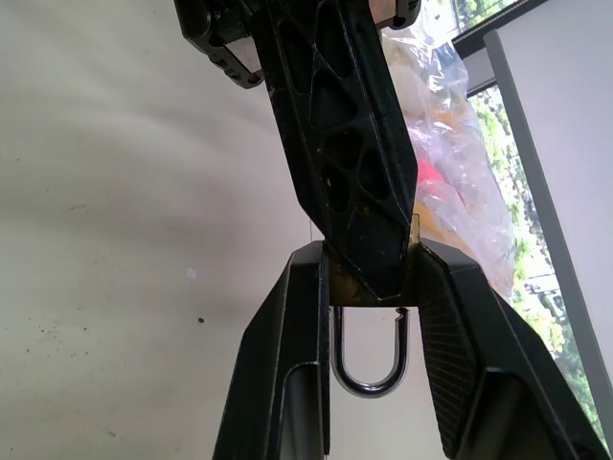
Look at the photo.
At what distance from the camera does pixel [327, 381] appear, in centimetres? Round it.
6 cm
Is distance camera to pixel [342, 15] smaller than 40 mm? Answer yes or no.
no
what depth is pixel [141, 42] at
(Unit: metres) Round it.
0.23 m
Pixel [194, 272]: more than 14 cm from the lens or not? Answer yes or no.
yes
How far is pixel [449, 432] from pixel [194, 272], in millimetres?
158 mm
